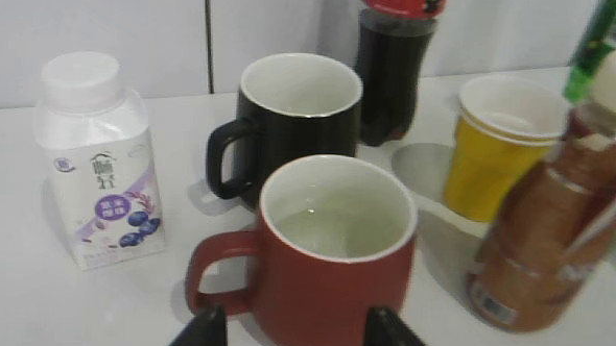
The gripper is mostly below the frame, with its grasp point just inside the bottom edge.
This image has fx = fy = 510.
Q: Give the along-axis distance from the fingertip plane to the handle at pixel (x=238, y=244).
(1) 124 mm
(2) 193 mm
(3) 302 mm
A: (1)
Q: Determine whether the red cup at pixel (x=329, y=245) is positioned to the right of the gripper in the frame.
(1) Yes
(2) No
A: (1)
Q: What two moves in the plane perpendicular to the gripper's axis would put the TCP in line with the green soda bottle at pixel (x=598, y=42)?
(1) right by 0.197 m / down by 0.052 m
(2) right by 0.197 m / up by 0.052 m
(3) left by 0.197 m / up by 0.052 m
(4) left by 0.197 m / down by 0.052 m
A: (2)
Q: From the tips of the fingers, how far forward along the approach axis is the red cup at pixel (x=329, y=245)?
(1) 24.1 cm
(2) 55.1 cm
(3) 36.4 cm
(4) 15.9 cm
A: (4)
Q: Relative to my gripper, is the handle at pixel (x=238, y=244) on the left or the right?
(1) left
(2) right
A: (1)
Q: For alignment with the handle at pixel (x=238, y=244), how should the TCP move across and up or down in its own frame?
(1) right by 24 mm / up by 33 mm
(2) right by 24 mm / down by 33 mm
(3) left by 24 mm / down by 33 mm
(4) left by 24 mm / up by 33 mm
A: (3)
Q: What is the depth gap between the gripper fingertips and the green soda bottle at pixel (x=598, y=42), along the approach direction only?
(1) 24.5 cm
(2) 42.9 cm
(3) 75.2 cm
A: (1)
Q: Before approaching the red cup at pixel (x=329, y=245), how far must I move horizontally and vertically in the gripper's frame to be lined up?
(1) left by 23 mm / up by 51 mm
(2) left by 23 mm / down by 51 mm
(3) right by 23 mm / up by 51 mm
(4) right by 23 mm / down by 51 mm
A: (4)
